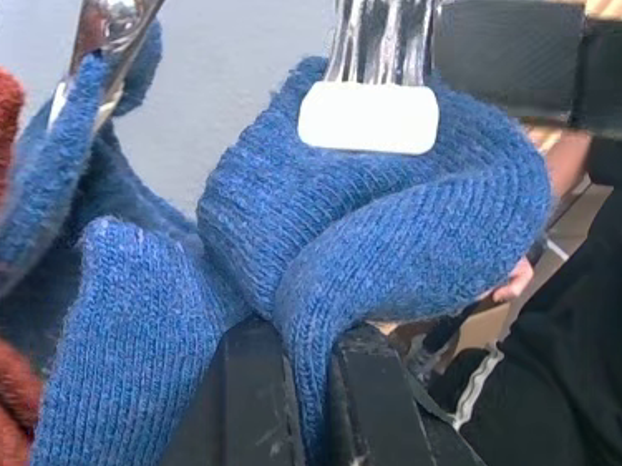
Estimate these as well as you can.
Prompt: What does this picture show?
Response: It shows blue ribbed knitted fabric held up close between dark gripper fingers, with metal and white clip-like parts touching it.

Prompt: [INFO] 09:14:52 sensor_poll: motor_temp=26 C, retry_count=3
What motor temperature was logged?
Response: 26 C

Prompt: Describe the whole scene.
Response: Blue knitted fabric fills much of the view, with dark gripper fingers pinching it at the bottom and shiny metal parts, one with a white end, near the top. Some rust-red fuzzy material shows at the left edge, and the background is a plain grey surface. On the right, part of a person's hand and dark clothing can be seen.

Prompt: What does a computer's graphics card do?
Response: It processes and produces the images shown on the screen.

Prompt: From the camera, how far is the point at (50, 179)? Roughly is fine.
Response: Roughly 4 inches.

